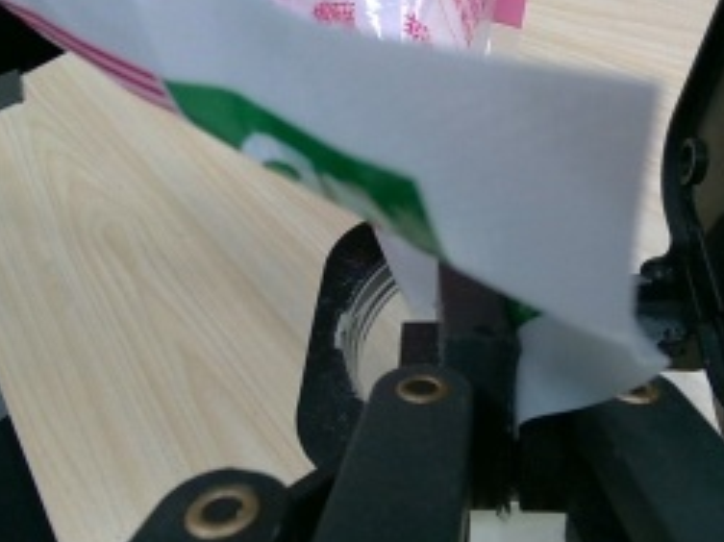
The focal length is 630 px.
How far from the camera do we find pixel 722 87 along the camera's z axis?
0.116 metres

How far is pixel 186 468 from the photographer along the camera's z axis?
23.6cm

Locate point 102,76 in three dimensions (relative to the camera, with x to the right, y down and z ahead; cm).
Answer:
(-17.2, -13.1, 43.8)

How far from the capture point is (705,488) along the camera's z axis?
56mm

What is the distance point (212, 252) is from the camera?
303 millimetres

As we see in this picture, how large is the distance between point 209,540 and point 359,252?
11.2cm

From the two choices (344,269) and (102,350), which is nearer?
(344,269)

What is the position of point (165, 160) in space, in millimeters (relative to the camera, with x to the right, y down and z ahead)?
(-107, -62, 360)

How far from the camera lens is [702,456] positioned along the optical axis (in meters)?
0.060

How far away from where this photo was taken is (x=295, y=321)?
0.865 feet

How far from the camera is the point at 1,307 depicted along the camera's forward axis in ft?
1.040

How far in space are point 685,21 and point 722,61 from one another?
0.248 meters

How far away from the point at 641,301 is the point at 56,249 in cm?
29.4

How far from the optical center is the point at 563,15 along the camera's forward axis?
352 millimetres

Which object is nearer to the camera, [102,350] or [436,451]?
[436,451]

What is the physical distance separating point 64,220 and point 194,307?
0.112 meters

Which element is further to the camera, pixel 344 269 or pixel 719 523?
pixel 344 269

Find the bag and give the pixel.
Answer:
(462, 180)
